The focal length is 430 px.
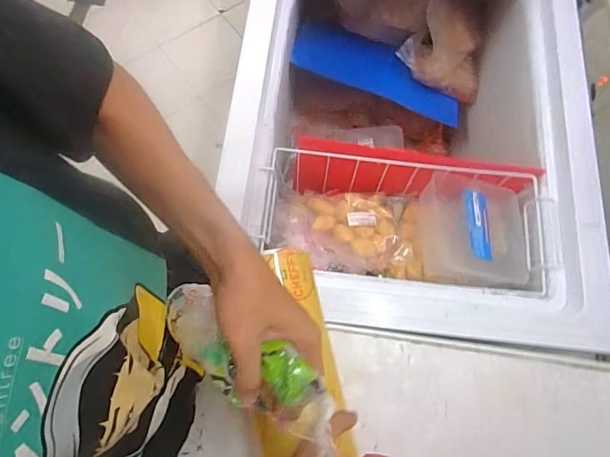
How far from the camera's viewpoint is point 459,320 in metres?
0.691

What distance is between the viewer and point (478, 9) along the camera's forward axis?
3.284ft

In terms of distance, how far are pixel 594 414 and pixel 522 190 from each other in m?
0.424

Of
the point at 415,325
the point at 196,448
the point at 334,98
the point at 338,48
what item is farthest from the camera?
the point at 334,98

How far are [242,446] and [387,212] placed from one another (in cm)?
51.8

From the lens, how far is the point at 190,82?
1729 millimetres

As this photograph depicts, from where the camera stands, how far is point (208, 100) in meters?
1.707

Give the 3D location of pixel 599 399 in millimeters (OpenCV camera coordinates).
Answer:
(404, 234, 587)

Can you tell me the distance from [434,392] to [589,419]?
21.0 cm

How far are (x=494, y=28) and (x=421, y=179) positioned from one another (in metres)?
0.463

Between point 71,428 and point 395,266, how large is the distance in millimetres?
652

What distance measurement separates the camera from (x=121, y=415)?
308 mm

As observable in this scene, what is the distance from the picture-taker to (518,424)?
578 millimetres

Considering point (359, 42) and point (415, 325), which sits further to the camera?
point (359, 42)

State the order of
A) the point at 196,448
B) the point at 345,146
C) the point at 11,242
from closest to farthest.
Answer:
the point at 11,242 < the point at 196,448 < the point at 345,146

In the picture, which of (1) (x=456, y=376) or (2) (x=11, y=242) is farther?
(1) (x=456, y=376)

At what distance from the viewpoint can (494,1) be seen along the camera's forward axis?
96.3 centimetres

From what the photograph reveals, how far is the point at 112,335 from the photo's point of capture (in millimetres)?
282

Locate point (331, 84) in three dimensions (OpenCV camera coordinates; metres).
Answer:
(0.085, -0.467, 1.354)

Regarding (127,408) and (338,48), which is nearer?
(127,408)

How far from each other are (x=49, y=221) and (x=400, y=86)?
1.054 metres

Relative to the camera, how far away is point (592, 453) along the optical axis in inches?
22.41

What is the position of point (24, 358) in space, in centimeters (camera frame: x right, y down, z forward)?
(-14.1, 6.5, 22.1)
